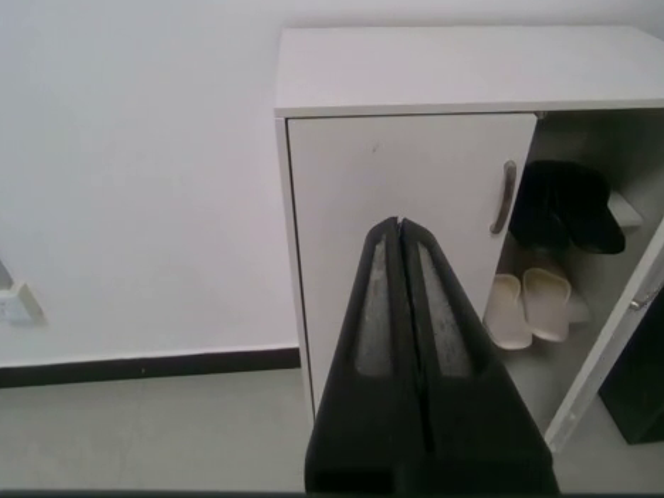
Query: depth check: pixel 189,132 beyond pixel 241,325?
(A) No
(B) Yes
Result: (A)
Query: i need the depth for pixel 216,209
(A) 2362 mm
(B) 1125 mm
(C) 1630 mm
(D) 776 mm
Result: (D)
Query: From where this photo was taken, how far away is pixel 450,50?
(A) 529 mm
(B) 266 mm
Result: (A)
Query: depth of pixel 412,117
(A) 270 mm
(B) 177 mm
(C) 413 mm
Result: (C)
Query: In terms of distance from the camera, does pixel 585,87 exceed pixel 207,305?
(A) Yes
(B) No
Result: (B)
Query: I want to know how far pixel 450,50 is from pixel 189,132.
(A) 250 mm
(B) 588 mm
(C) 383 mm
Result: (C)
